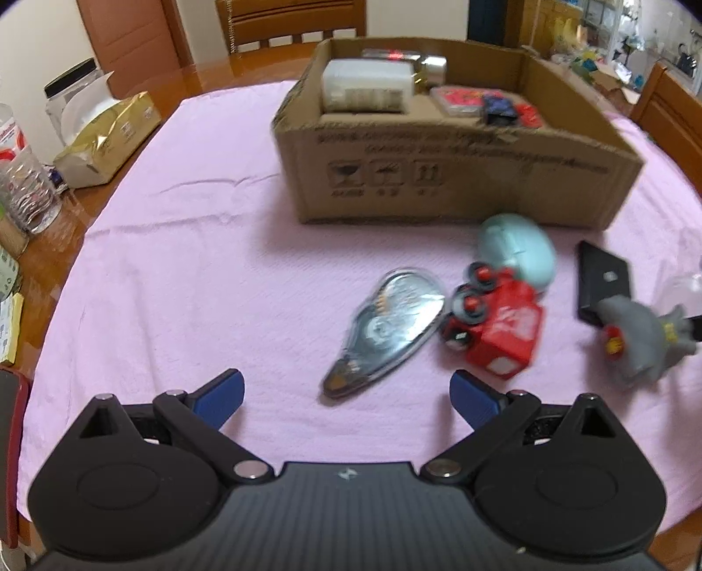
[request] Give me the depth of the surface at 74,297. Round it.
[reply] 21 centimetres or so.
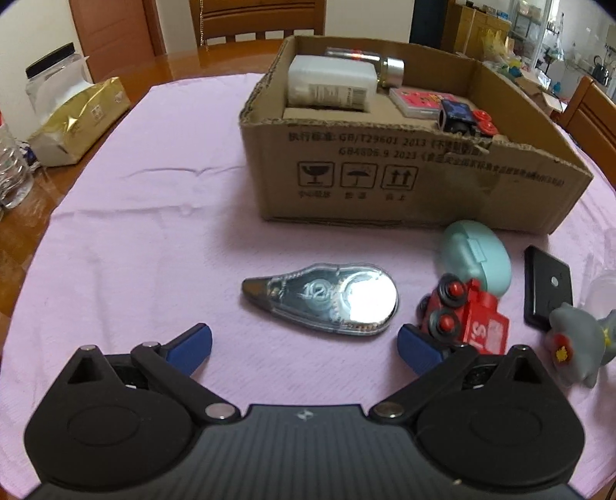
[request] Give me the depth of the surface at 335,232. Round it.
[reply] 19 centimetres or so.
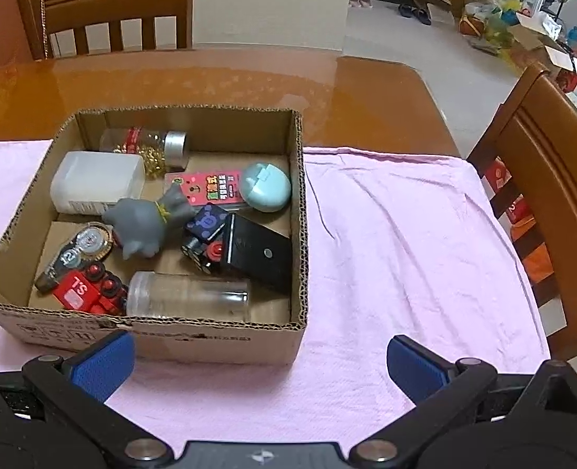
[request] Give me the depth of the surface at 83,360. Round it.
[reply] 9 centimetres or so.
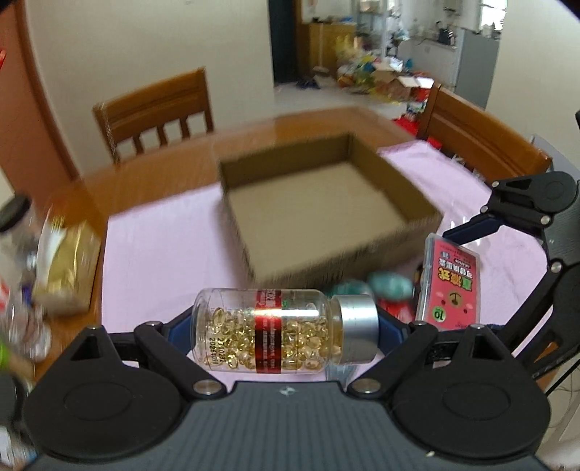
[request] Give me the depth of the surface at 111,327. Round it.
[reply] 30 centimetres or so.
